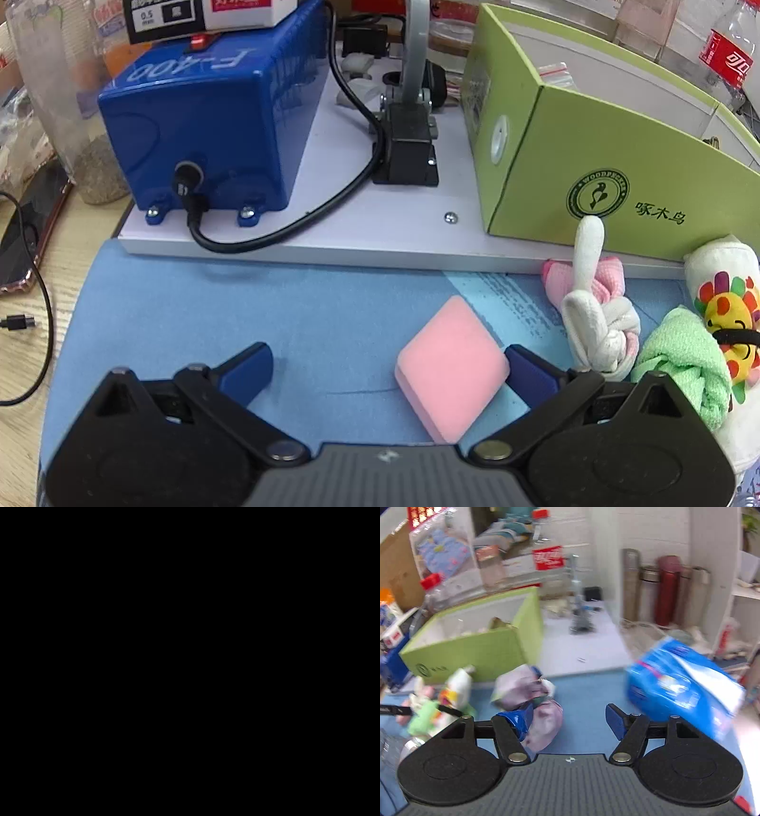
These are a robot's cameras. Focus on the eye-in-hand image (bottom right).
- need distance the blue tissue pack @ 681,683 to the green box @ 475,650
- Estimated: 0.26 meters.
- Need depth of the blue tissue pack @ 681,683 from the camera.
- Approximately 0.17 meters.
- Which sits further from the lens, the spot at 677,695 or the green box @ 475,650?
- Farther: the green box @ 475,650
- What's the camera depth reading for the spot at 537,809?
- Around 0.03 meters.
